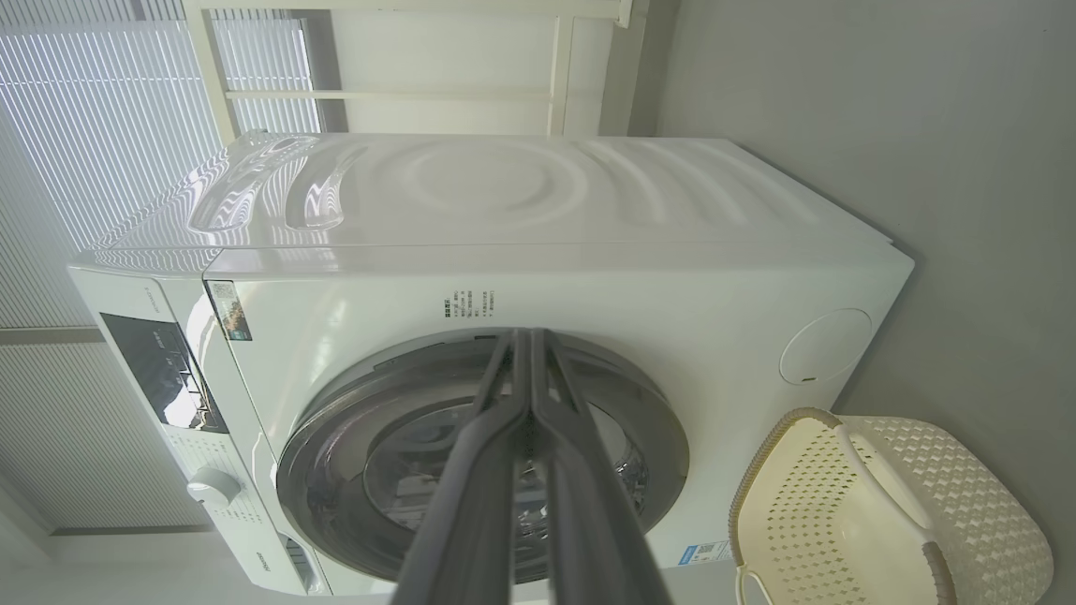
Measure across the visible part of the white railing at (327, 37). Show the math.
Real size ≈ 92.8 cm
Opposite edges: (190, 37), (572, 37)
Size in the image = 572 - 190 = 382 px
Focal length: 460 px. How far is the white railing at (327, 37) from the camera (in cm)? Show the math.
Depth = focal length · real size / size in the image = 460 · 92.8 / 382 = 111.7 cm
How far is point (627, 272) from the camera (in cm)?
43.0
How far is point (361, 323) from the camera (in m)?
0.434
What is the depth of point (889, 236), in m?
0.520
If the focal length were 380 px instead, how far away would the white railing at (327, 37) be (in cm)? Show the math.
Depth = focal length · real size / size in the image = 380 · 92.8 / 382 = 92.3 cm
